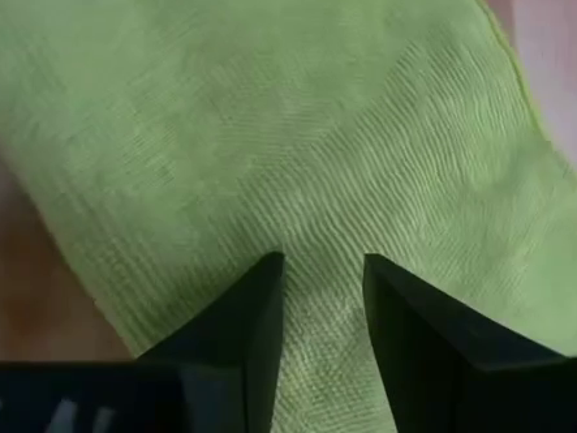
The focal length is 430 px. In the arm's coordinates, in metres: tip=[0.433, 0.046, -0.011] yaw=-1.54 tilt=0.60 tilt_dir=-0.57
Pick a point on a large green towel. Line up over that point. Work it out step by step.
Large green towel: pixel (237, 111)
Going straight down, the gripper lands at: (322, 271)
Error right in the picture ~ -0.024 m
Error up in the picture ~ 0.039 m
Picture right, in the arm's axes = (cos(yaw), sin(yaw)) = (cos(-1.54), sin(-1.54)) = (0.031, -1.000)
Picture up, in the arm's axes = (-sin(yaw), cos(yaw)) = (1.000, 0.031)
Move = error right * picture right + error up * picture up = -0.024 * (0.031, -1.000) + 0.039 * (1.000, 0.031) = (0.038, 0.025) m
New position = tip + move = (0.433, 0.046) + (0.038, 0.025) = (0.471, 0.071) m
Length of the move = sqrt(0.038**2 + 0.025**2) = 0.045 m
Lined up before moving (within 0.02 m)? 0.045 >= 0.02, so no
